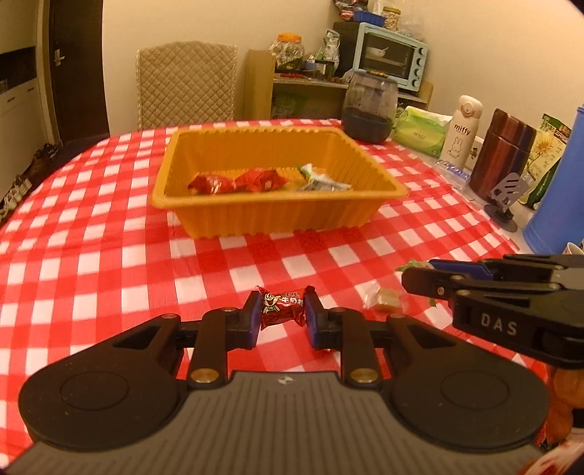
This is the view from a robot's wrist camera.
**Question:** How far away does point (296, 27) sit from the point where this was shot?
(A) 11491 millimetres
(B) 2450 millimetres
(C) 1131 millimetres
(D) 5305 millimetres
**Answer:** (C)

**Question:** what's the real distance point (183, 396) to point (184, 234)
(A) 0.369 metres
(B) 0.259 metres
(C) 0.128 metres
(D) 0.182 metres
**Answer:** (B)

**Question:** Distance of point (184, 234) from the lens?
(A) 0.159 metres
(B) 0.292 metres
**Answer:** (B)

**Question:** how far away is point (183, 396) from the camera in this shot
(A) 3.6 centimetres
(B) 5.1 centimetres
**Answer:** (B)

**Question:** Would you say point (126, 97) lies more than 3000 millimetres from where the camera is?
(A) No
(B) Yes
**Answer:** (A)

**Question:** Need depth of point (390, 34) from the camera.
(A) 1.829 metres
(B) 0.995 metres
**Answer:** (B)

